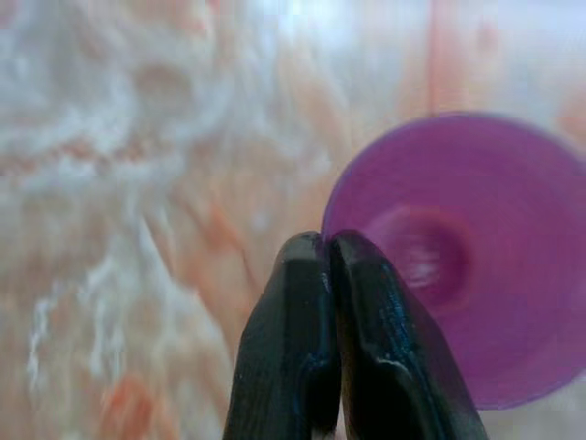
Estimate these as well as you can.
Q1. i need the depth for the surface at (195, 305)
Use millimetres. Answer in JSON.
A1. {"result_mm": 223}

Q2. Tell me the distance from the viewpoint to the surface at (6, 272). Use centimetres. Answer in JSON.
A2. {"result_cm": 30.8}

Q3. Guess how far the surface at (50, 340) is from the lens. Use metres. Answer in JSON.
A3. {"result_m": 0.271}

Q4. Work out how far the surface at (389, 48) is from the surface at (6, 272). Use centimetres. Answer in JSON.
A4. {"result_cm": 34.0}

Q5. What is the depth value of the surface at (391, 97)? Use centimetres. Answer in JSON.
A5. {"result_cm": 19.3}

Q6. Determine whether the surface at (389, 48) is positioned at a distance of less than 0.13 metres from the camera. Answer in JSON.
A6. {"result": false}

